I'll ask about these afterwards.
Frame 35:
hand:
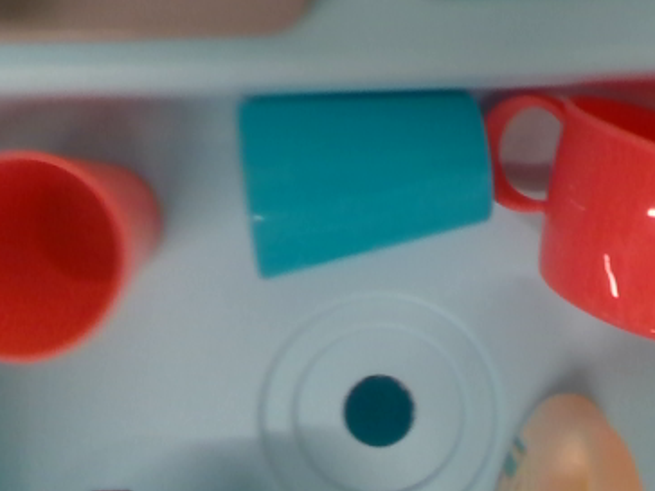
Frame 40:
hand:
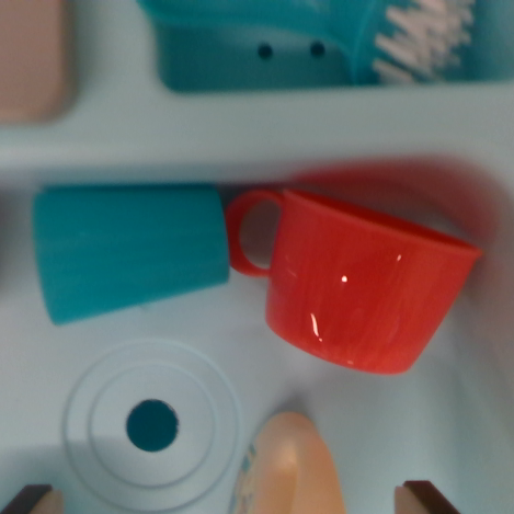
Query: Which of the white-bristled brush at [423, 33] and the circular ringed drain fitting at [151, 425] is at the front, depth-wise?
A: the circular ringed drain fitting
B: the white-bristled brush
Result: B
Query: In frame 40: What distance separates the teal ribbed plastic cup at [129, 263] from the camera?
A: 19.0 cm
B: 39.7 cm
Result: A
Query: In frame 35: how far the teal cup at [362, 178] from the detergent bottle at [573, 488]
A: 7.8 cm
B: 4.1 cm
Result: A
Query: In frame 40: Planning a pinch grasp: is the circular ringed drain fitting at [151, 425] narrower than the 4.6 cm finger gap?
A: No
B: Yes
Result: A
